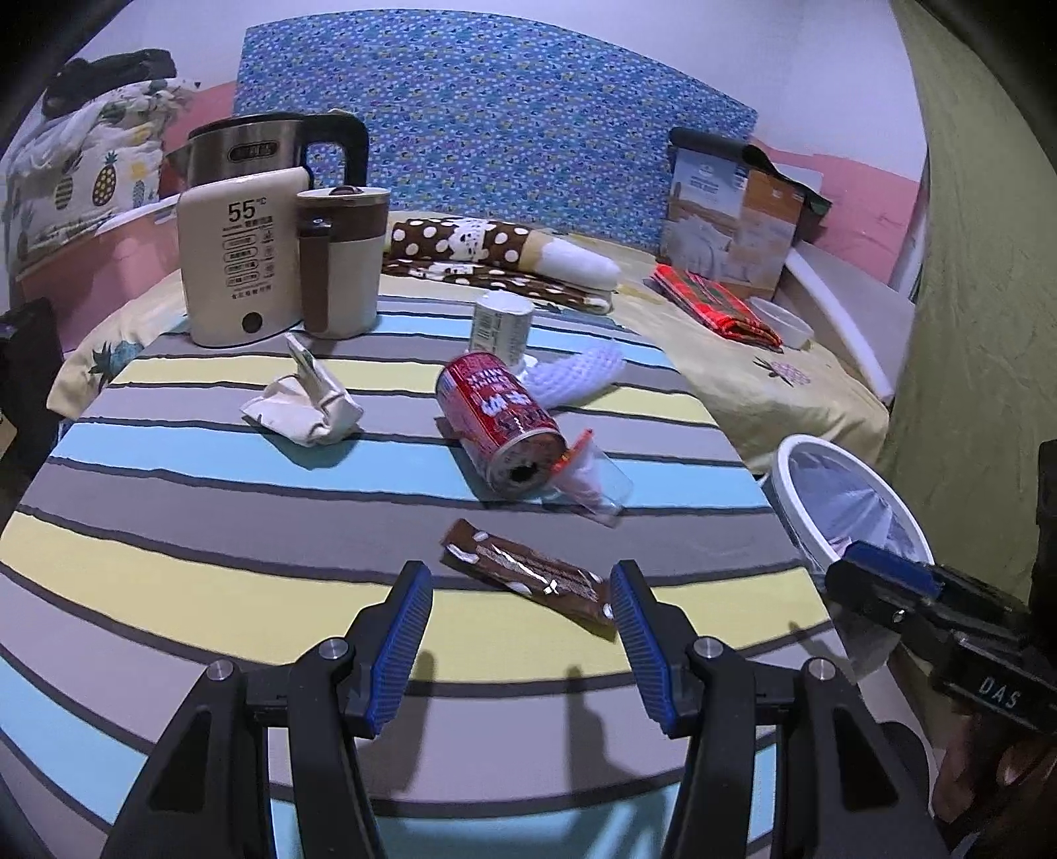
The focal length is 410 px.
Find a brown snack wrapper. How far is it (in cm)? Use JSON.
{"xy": [529, 572], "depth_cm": 18.6}
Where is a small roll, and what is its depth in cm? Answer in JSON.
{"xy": [501, 324], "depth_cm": 30.2}
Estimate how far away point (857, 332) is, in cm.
89.2
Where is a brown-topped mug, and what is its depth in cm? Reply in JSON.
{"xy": [344, 258], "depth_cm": 28.3}
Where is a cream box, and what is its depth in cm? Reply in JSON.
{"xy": [242, 265], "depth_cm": 25.9}
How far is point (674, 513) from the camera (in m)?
0.251
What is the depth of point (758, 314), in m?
1.037
